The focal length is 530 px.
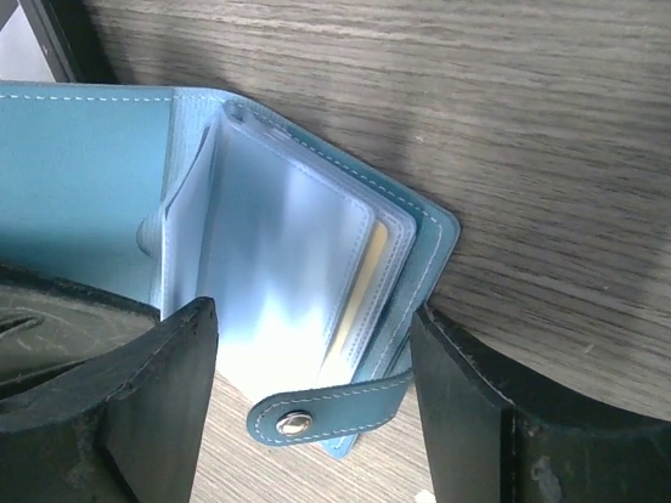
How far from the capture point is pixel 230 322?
0.560 feet

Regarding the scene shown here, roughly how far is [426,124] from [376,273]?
0.132 ft

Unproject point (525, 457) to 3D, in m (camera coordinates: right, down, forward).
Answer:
(0.023, 0.025, 0.065)

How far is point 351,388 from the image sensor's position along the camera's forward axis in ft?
0.464

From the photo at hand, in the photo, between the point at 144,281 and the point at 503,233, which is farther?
the point at 144,281

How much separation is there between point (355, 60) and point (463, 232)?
0.053m

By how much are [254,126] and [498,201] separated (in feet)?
0.228

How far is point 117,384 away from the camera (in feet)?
0.270

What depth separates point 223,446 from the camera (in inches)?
9.46

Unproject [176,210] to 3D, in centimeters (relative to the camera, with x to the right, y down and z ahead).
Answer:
(-4.5, -1.2, 14.9)

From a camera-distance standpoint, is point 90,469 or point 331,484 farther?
point 331,484

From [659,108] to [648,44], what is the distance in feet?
0.041

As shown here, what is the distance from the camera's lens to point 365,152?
145 mm

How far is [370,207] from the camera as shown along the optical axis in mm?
133

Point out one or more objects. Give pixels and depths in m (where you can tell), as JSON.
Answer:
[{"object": "clear sleeves", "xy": [280, 261]}, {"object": "snap strap", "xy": [330, 410], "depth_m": 0.139}]

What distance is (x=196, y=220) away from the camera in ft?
0.514

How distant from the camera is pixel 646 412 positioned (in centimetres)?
12.6

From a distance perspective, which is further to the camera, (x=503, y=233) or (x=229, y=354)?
(x=229, y=354)
